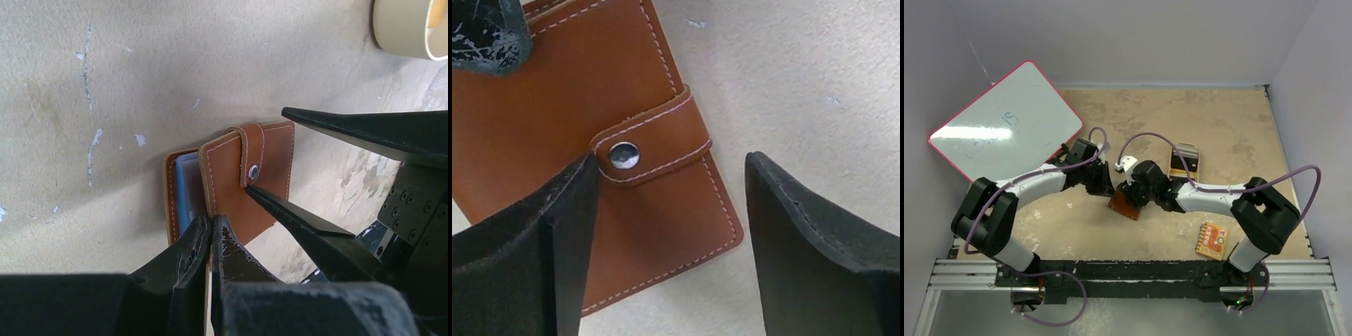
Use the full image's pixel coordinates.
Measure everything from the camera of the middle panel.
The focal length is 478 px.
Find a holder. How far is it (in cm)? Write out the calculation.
Location: (564, 83)
Edge pixels: (455, 202), (693, 100)
Span in the image = √((693 - 455)² + (202 - 100)²) = 259 px
True span ≈ 8.1 cm
Distance from the camera = focal length × true span / span in the image = 478 × 8.1 / 259 = 14.9 cm
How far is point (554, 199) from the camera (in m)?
0.102
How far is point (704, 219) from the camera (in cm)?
16.0
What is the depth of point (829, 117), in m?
0.168
